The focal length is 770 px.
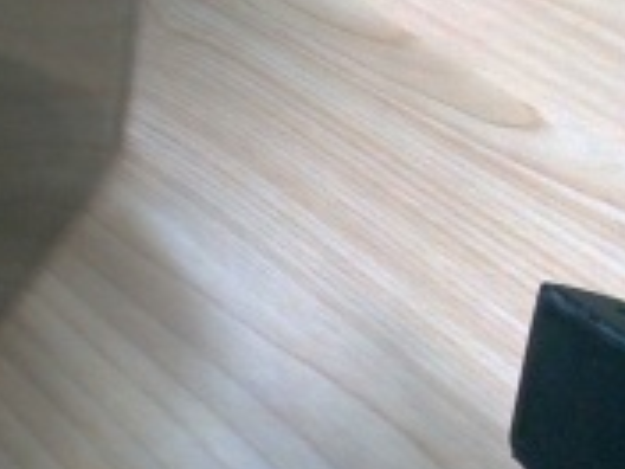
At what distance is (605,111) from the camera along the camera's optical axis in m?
0.223

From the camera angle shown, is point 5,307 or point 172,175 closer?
point 5,307

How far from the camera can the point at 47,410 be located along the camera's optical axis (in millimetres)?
141

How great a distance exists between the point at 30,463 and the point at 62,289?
0.129 ft

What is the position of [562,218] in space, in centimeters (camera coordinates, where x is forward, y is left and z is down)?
(19.6, -5.7, -0.3)

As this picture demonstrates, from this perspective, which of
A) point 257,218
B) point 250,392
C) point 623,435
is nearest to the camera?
point 623,435

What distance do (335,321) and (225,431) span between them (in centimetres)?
3.5

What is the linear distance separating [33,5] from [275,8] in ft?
0.226

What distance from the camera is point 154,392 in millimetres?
148

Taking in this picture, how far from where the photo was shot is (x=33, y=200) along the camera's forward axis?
6.75 inches

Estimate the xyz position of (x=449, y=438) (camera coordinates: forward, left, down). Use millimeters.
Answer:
(155, -26, 40)

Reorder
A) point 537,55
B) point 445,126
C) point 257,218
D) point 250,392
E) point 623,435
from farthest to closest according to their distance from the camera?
point 537,55
point 445,126
point 257,218
point 250,392
point 623,435

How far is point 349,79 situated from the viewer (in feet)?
0.706

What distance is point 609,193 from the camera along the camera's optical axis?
204mm

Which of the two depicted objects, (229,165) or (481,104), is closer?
(229,165)

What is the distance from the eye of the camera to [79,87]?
19.6cm

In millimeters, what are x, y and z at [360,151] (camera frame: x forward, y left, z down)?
(199, -11, -20)

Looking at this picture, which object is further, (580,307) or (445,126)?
(445,126)

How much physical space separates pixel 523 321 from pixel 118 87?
0.113 metres

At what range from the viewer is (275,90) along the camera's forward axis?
0.208 meters

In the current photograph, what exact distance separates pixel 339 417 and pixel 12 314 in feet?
0.230

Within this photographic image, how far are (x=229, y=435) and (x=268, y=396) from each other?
12 mm

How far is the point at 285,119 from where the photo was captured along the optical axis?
0.202m
